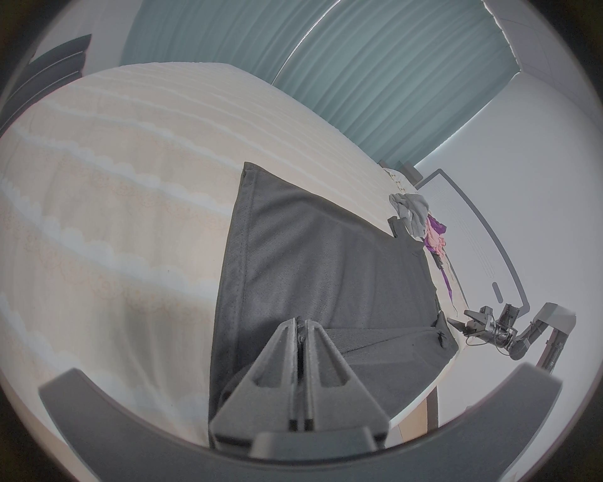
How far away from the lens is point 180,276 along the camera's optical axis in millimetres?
94

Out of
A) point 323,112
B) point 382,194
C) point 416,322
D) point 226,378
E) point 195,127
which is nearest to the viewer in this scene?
point 226,378

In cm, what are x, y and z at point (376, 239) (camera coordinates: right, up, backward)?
(14.7, 0.4, -30.3)

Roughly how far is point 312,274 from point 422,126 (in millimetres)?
2051

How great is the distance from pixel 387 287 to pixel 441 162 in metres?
1.967

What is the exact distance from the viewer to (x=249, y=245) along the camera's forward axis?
0.456 ft

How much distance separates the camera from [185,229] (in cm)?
11.2

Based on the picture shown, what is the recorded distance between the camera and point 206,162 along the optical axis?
15.9 centimetres

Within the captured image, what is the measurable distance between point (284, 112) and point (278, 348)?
24.84 inches

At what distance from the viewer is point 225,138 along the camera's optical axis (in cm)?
20.2

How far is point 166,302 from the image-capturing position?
81 millimetres

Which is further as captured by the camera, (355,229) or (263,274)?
(355,229)

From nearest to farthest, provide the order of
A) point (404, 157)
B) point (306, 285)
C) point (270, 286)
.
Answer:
1. point (270, 286)
2. point (306, 285)
3. point (404, 157)

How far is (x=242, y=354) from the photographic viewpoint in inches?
3.54

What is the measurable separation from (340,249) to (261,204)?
0.380 feet

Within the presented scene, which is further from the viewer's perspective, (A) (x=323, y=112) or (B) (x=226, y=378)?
(A) (x=323, y=112)

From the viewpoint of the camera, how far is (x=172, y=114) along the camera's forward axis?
6.31 inches

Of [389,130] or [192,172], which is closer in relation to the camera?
[192,172]

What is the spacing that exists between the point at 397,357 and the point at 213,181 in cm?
29.7

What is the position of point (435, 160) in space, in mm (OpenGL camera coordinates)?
(1479, 890, -1368)

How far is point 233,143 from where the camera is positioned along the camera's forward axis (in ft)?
0.675

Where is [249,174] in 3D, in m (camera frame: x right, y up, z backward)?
(-0.062, 0.080, -0.183)

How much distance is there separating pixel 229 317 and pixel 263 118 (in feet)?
1.349
